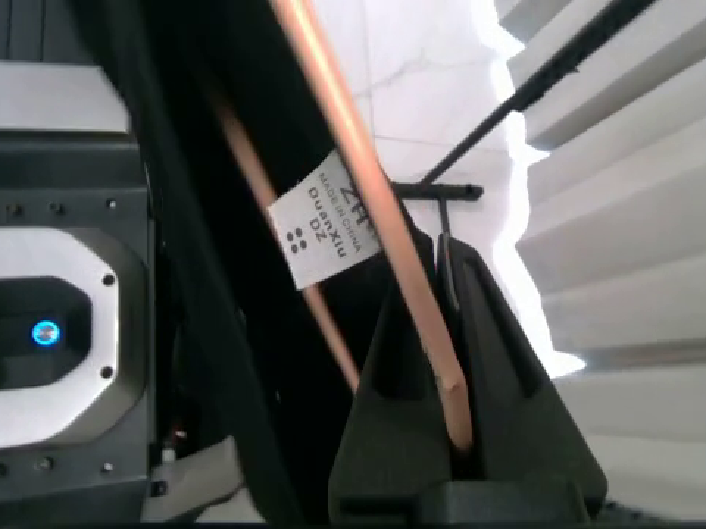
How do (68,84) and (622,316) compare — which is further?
(622,316)

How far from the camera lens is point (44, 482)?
30.8cm

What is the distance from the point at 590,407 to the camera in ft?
3.472

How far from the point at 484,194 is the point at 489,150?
0.450 ft

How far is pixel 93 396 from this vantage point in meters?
0.308

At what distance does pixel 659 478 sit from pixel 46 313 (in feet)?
3.412

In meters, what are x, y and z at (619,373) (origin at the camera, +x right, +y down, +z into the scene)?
(0.593, 0.244, 0.996)

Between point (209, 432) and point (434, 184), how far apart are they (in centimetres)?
79.0

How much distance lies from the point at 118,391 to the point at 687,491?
3.201 feet

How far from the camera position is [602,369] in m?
1.050

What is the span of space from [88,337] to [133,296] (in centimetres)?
3.6

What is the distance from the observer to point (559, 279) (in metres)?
1.100

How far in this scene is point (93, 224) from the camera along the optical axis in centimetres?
34.9

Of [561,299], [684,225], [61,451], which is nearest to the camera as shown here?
[61,451]

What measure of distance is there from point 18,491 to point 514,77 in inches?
52.05

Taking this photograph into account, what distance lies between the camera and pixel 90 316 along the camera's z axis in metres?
0.322

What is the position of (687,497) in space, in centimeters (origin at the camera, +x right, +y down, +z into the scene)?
(61.8, 43.1, 81.0)

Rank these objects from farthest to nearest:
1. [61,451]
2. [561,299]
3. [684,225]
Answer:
1. [561,299]
2. [684,225]
3. [61,451]

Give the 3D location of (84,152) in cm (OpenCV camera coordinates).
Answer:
(-18.6, -7.8, 34.5)

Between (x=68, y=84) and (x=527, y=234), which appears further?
(x=527, y=234)

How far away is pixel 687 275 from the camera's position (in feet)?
2.706

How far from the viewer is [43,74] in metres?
0.338

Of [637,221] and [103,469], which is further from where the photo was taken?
[637,221]
